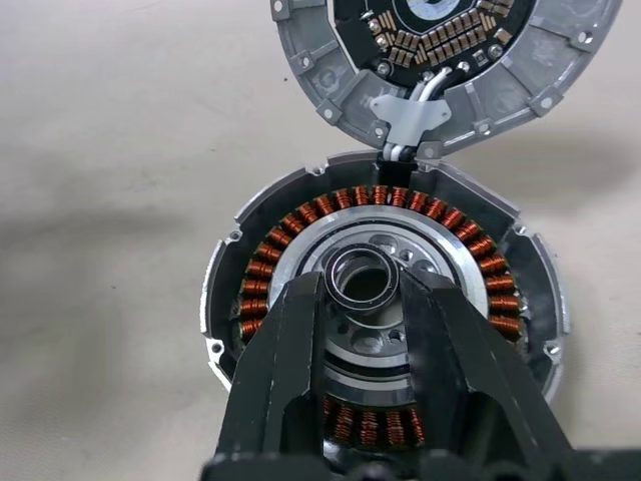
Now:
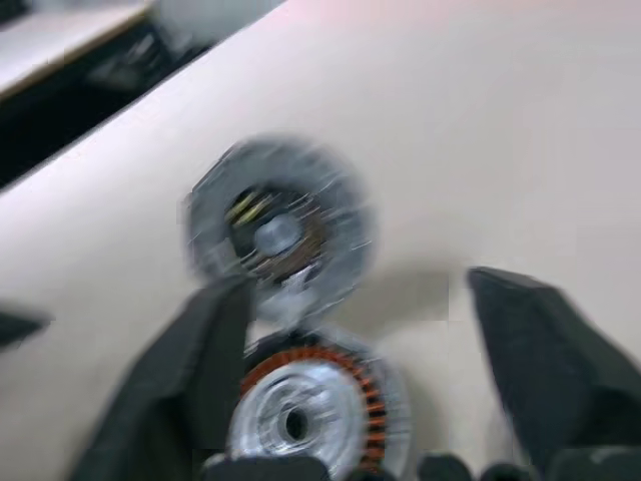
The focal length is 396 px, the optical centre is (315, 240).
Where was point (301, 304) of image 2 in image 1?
[422, 121]
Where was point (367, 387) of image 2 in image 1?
[495, 267]
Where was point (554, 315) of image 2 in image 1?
on the gripper
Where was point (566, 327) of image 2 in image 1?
on the gripper
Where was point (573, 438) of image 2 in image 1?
on the gripper
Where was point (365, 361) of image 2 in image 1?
[496, 231]
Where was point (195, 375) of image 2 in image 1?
on the gripper
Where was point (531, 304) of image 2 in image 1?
on the gripper
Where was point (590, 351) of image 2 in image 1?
on the gripper
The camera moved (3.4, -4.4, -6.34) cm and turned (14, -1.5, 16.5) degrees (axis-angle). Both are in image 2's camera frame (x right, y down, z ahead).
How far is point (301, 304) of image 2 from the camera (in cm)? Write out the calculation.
Match in image 1: (422, 121)
Lens distortion: small
Corrected for the turn = (422, 121) rotated by (-14, 1.5, -16.5) degrees = (404, 194)
Parallax in y = 194 - 304 = -110 px
Pixels from centre = 194 - 240 = -46 px
Depth = (focal length * move down - pixels from centre * move ahead) / parallax = (396 * (-4.4) - (-46) * (-6.34)) / (-110) = (-1742.4 - 291.64) / (-110) = -2034.04 / (-110) = 18.5 cm
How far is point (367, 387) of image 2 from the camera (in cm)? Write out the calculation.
Match in image 1: (495, 267)
Lens distortion: small
Corrected for the turn = (495, 267) rotated by (-14, 1.5, -16.5) degrees = (528, 310)
Parallax in x = 528 - 367 = 161 px
Pixels from centre = 528 - 315 = 213 px
Depth = (focal length * move right - pixels from centre * move ahead) / parallax = (396 * 3.4 - 213 * (-6.34)) / 161 = (1346.4 - (-1350.42)) / 161 = 2696.82 / 161 = 16.8 cm
